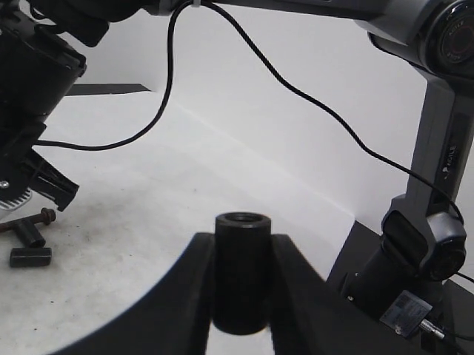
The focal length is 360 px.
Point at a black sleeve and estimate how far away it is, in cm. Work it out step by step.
Location: (244, 277)
Edge pixels: (241, 335), (243, 212)
Size in the image = √((243 - 241)² + (335 - 212)²) = 123 px
Real size ≈ 3.6 cm
Depth = focal length · real size / size in the image = 360 · 3.6 / 123 = 10.5 cm
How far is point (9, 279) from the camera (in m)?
0.336
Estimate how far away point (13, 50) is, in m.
0.242
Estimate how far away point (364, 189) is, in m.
0.760
